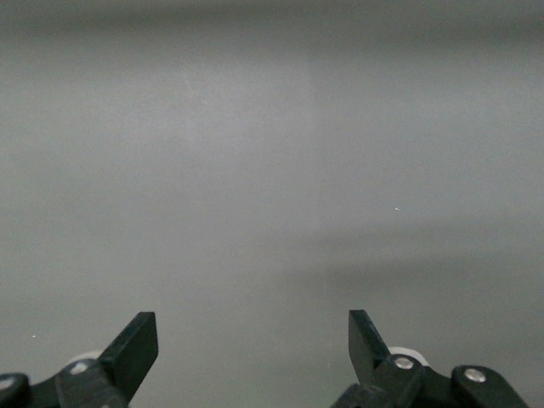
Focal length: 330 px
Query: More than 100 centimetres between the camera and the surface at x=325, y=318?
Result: No.
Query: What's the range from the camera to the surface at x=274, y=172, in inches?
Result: 22.8 inches.
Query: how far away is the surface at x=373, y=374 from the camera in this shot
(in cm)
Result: 10.8 centimetres.
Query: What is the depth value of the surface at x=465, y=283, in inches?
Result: 23.9 inches.
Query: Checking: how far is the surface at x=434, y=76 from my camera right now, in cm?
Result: 55.3 centimetres.
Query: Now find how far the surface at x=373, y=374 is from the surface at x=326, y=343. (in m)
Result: 0.562 metres.
